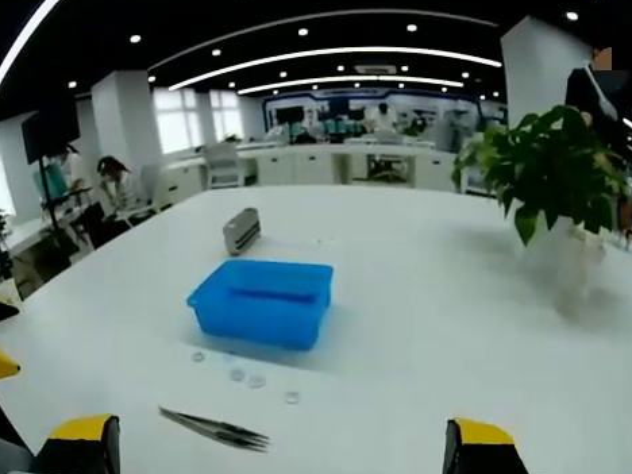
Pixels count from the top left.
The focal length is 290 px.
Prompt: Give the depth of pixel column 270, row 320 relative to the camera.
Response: I'd say 30.4 cm.

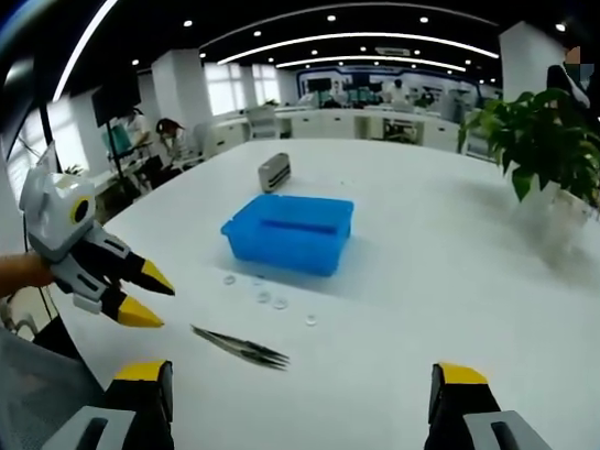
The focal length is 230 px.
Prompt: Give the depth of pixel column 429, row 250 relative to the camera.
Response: I'd say 31.4 cm.

